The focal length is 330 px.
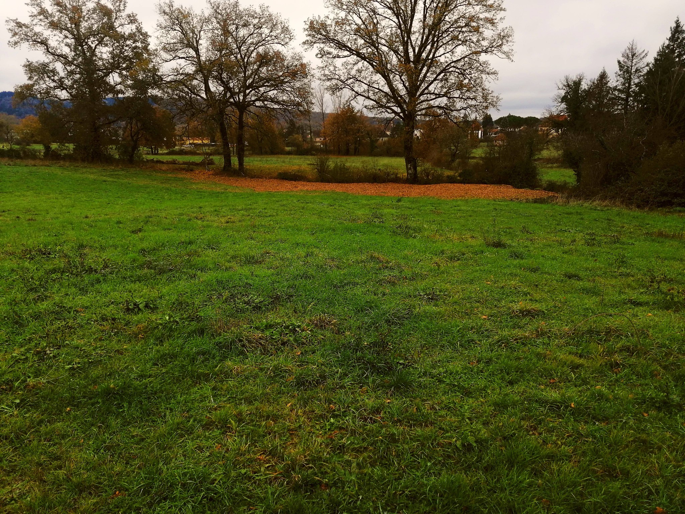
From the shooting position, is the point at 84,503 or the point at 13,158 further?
the point at 13,158

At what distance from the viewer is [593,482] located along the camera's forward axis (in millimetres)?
2332

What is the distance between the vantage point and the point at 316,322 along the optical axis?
14.6ft

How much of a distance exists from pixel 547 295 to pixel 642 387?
220cm

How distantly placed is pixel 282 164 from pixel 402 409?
113 feet

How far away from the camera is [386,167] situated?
28.8 meters

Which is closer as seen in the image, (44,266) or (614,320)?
(614,320)

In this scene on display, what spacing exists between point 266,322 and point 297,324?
0.41 metres

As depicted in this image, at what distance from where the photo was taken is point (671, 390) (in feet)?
10.6

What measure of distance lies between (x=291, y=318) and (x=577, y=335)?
3670mm

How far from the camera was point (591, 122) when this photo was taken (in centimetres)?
2255

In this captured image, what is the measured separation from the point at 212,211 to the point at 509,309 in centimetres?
1007

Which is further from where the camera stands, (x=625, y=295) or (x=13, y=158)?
(x=13, y=158)

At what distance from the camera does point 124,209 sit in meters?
11.5

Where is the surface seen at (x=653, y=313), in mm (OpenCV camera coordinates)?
(4465, 810, 4797)

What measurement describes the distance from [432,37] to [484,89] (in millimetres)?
4754

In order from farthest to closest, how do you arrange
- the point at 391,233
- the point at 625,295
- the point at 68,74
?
the point at 68,74 → the point at 391,233 → the point at 625,295

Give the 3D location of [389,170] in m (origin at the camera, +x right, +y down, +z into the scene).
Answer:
(3.76, -7.00, 26.91)

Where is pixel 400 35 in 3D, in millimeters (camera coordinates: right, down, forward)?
(3669, -14071, 21219)

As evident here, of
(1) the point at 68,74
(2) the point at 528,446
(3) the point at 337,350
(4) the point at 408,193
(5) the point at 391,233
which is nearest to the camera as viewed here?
(2) the point at 528,446

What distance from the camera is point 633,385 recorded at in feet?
10.9

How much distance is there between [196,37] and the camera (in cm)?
2261

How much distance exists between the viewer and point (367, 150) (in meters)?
53.0
